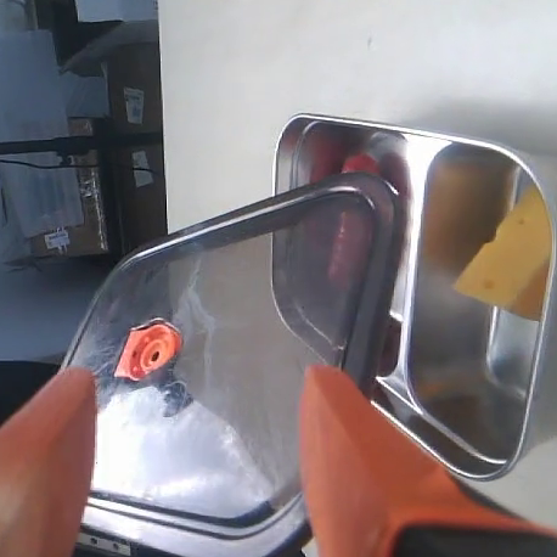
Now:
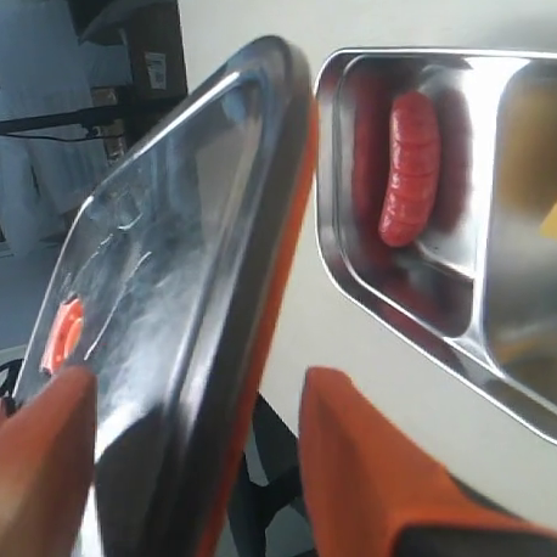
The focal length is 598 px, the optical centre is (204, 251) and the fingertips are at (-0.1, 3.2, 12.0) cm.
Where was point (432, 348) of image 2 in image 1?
[365, 386]
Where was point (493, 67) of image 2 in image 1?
[424, 144]
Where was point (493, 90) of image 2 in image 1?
[423, 163]
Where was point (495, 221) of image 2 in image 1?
[420, 275]
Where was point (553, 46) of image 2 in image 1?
[470, 133]
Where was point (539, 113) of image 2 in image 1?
[460, 186]
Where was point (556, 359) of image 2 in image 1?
[470, 399]
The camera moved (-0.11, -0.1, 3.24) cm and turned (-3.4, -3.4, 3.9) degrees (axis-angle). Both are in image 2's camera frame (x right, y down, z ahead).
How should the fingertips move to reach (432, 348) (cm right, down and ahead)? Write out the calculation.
In image 1: (365, 386)
Lens distortion: small
Corrected for the turn = (365, 386) rotated by (3.4, 3.4, -3.9) degrees = (409, 339)
Shift in x = 409 − 432 = -23 px
Pixels from centre = 409 − 204 = 205 px
Depth = (focal length × move right − pixels from centre × move ahead) / shift = (598 × (-0.11) − 205 × 3.24) / (-23) = (-65.78 − 664.2) / (-23) = -729.98 / (-23) = 31.7 cm
Right of the camera = (x − centre x) × depth / focal length = (432 − 204) × 31.7 / 598 = 12.1 cm
Down from the camera = (y − centre y) × depth / focal length = (348 − 251) × 31.7 / 598 = 5.1 cm
From the fingertips = (right, down, depth) − fingertips = (12.1, 5.1, 31.7) − (-0.1, 3.2, 12.0) = (12.2, 1.9, 19.7) cm
Between the fingers? no
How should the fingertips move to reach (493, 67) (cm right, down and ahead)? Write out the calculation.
In image 1: (424, 144)
Lens distortion: small
Corrected for the turn = (424, 144) rotated by (3.4, 3.4, -3.9) degrees = (459, 87)
Shift in x = 459 − 493 = -34 px
Pixels from centre = 459 − 204 = 255 px
Depth = (focal length × move right − pixels from centre × move ahead) / shift = (598 × (-0.11) − 255 × 3.24) / (-34) = (-65.78 − 826.2) / (-34) = -891.98 / (-34) = 26.2 cm
Right of the camera ≈ 12.5 cm
Down from the camera ≈ -8.0 cm
From the fingertips = (right, down, depth) − fingertips = (12.5, -8.0, 26.2) − (-0.1, 3.2, 12.0) = (12.6, -11.2, 14.2) cm
Between the fingers? no
